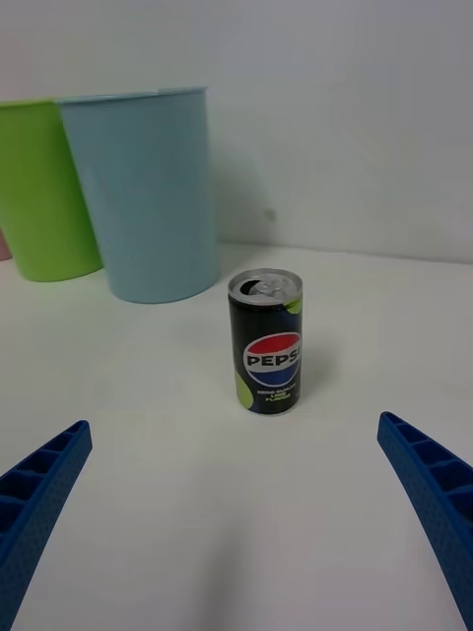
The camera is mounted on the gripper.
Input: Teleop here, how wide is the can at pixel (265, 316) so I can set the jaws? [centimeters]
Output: approximately 4.7cm
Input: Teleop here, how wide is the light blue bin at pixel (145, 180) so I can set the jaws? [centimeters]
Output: approximately 13.7cm
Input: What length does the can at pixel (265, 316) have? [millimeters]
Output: approximately 108mm
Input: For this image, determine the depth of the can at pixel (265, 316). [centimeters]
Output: approximately 24.9cm
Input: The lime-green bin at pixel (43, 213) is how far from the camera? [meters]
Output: approximately 0.494m
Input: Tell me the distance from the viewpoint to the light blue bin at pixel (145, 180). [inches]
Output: approximately 15.4in
